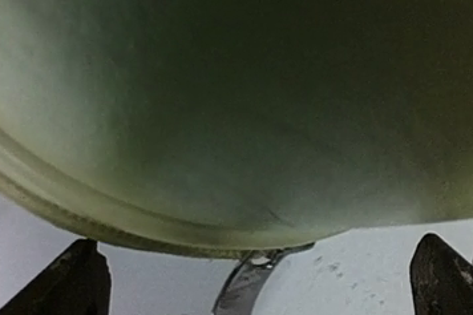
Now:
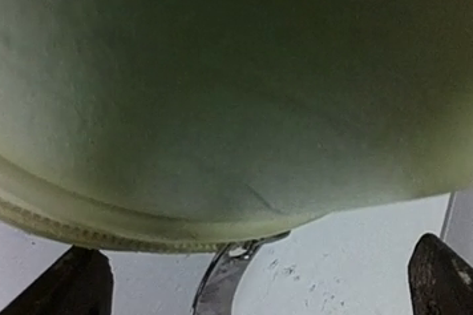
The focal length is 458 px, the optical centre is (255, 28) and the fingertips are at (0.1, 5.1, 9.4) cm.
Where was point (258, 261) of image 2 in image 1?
[281, 270]
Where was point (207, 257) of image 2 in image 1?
[230, 263]
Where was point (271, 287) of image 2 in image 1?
[295, 295]
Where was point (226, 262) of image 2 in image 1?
[249, 270]
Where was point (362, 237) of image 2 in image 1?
[391, 247]
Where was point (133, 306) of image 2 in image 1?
[158, 308]
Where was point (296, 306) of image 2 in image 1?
[322, 313]
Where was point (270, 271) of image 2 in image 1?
[294, 279]
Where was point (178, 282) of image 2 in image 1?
[202, 286]
